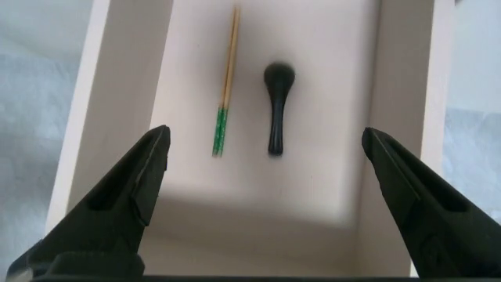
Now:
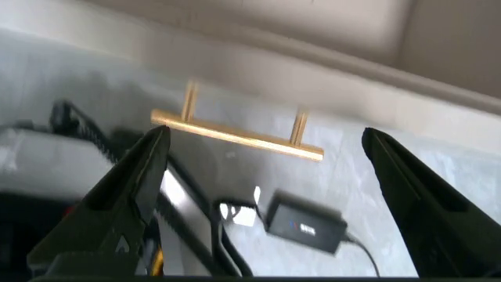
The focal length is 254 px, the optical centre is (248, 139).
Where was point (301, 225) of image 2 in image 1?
out of view
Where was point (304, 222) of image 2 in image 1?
out of view
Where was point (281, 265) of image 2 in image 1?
out of view
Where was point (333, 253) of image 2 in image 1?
out of view
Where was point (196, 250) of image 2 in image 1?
out of view
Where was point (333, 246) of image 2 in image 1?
out of view
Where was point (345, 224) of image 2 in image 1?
out of view
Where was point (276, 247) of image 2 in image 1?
out of view
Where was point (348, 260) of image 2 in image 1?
out of view
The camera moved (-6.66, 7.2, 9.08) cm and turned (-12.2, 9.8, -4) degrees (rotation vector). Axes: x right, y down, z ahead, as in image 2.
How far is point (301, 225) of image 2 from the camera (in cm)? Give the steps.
Match in image 1: out of view, so can't triangulate
Depth ~ 67.3 cm
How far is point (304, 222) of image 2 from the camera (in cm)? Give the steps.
Match in image 1: out of view, so can't triangulate
Depth ~ 67.1 cm
